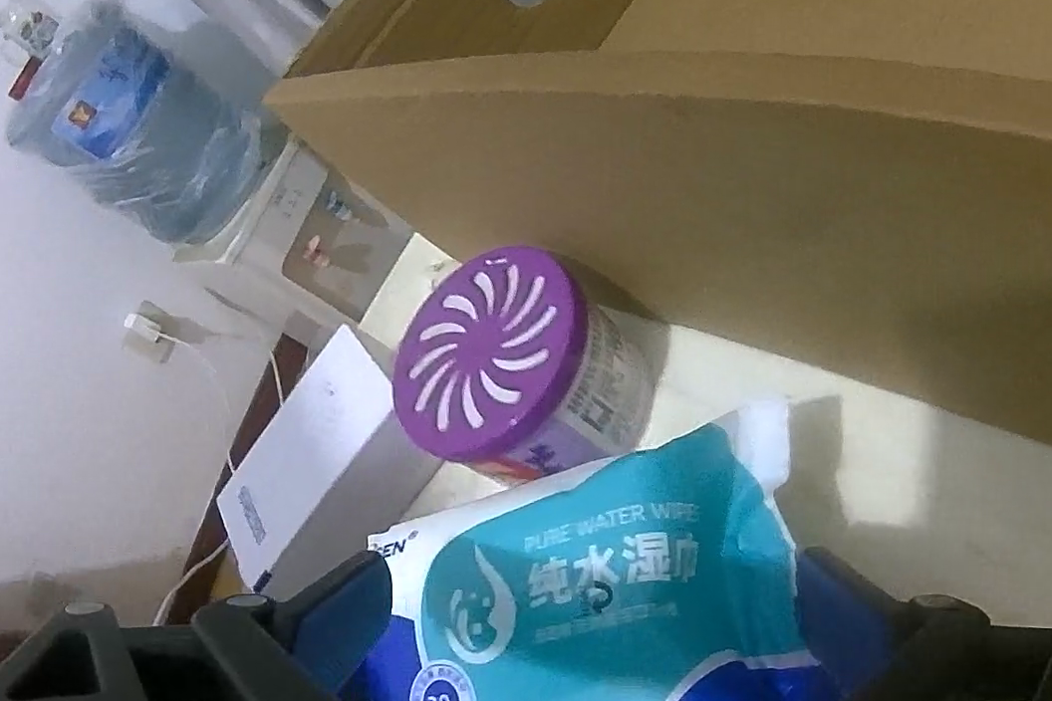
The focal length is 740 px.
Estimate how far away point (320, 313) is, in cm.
120.9
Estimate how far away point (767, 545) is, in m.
0.154
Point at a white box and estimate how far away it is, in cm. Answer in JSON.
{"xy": [335, 470], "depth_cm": 25.0}
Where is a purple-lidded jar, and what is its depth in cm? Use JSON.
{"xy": [517, 380], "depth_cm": 20.2}
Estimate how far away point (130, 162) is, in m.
0.883
